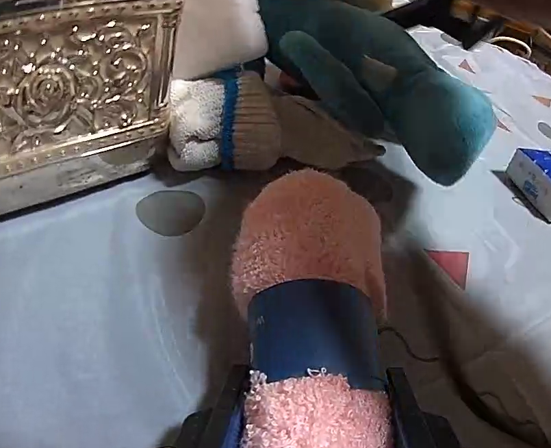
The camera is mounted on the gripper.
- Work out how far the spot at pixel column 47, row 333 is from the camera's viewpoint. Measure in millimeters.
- 123 mm
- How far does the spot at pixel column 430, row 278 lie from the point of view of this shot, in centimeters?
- 17.1 cm
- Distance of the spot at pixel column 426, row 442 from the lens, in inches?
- 2.9 in
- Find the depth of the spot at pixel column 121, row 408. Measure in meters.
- 0.110 m
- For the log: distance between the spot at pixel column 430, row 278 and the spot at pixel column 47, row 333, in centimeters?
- 15.2 cm
